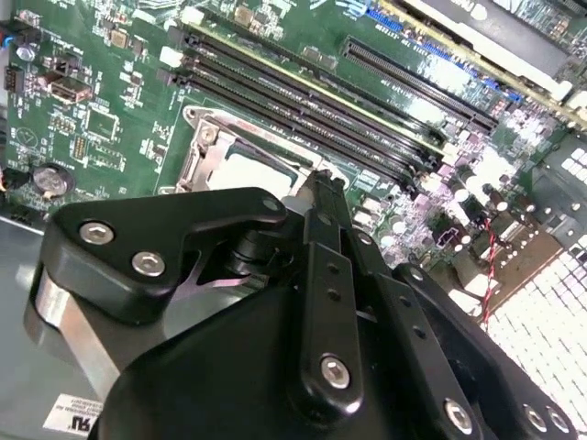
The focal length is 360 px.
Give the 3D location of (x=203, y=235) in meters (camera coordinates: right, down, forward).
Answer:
(-0.023, 0.004, 0.092)

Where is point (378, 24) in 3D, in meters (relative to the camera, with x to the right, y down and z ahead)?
(0.041, -0.092, 0.171)

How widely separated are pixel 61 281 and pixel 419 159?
184mm

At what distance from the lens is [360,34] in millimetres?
174

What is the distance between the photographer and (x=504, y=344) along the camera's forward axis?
8.13 inches

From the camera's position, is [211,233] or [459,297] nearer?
[211,233]

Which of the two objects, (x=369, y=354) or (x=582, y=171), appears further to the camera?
(x=582, y=171)

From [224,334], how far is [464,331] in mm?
69

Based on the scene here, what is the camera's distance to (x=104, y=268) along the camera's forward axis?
6.7 centimetres

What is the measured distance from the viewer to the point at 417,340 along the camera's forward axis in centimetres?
8.0

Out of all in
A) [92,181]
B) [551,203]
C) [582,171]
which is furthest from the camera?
[92,181]

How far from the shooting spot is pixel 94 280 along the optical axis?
6.7cm

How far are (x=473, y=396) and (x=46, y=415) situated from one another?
0.185 metres

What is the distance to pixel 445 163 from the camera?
190 millimetres

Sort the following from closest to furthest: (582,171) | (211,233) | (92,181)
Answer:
(211,233), (582,171), (92,181)

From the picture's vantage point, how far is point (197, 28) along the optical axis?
15.6 centimetres

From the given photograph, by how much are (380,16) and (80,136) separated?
0.575ft

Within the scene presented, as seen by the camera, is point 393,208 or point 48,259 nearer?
point 48,259

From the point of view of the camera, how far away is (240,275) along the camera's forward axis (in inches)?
4.28

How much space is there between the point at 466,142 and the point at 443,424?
0.575 feet

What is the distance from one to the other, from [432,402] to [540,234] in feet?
0.620

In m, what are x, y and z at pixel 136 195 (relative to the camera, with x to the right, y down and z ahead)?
(-0.100, -0.014, 0.230)

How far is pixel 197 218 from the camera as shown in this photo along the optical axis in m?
0.091
